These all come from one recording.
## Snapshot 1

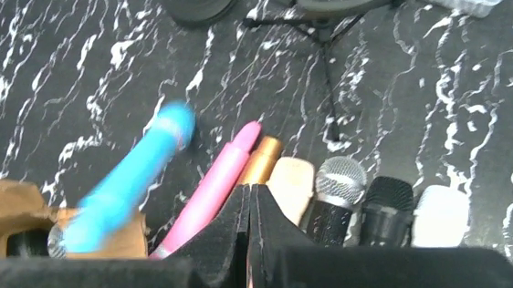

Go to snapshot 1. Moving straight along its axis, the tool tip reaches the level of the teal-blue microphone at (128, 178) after 0.114m.
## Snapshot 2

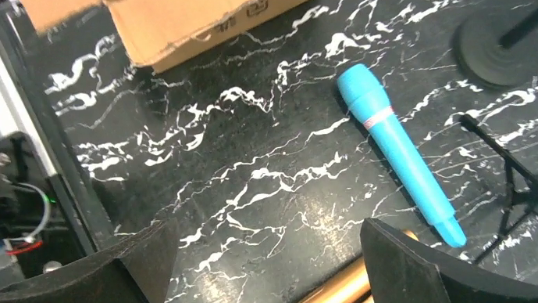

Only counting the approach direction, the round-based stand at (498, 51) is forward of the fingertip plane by 0.297m.
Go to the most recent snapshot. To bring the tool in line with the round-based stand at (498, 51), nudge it right.
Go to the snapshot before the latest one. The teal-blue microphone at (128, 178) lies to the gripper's left.
